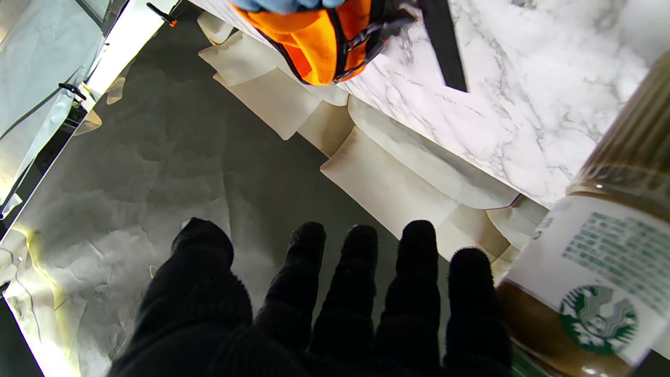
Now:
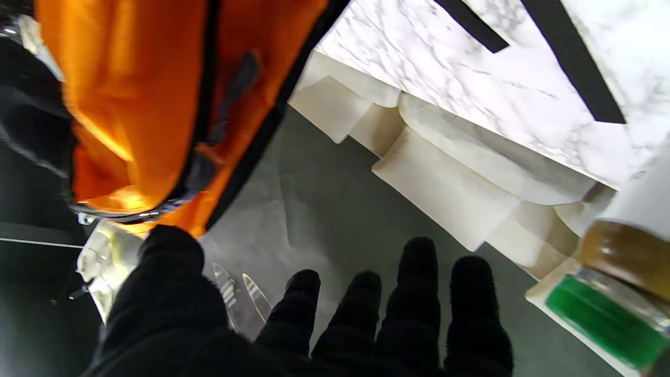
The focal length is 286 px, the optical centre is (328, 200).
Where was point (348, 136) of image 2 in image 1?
[297, 133]
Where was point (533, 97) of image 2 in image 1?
[462, 112]
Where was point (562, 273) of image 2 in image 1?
hidden
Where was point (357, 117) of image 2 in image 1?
[306, 113]
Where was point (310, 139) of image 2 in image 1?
[257, 134]
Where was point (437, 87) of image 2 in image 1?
[378, 92]
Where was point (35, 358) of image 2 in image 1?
out of view
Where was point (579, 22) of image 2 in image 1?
[497, 46]
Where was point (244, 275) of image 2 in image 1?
hidden
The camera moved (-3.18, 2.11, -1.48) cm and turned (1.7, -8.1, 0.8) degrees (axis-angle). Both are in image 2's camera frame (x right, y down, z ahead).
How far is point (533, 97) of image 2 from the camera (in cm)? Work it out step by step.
Match in image 1: (462, 112)
Lens distortion: small
Corrected for the turn = (462, 112) rotated by (-1.7, 8.1, -0.8) degrees = (512, 112)
Parallax in x = 512 − 533 = -21 px
Pixels from centre = 512 − 328 = 184 px
Depth = (focal length × move right − pixels from centre × move ahead) / parallax = (286 × (-3.18) − 184 × (-1.48)) / (-21) = (-909.48 − (-272.32)) / (-21) = -637.16 / (-21) = 30.3 cm
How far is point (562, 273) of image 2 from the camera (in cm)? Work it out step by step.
Match in image 1: hidden, so can't triangulate
Depth ≈ 52.8 cm
